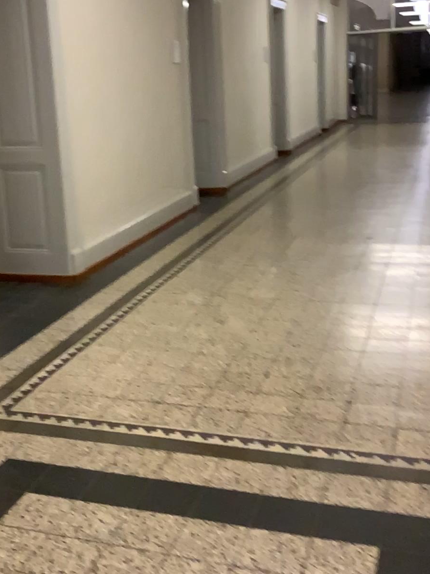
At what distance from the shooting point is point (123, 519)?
258 centimetres

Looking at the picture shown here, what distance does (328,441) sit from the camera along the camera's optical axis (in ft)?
10.1

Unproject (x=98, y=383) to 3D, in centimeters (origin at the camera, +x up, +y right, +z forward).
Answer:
(-46, -56, 369)

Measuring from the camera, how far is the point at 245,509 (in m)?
2.64

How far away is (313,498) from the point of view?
2.69 m

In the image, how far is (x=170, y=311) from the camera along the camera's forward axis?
15.5 feet

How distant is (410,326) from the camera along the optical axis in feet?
14.2

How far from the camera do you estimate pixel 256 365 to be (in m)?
3.86

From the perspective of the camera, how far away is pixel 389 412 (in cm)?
333

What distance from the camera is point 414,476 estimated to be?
9.26ft
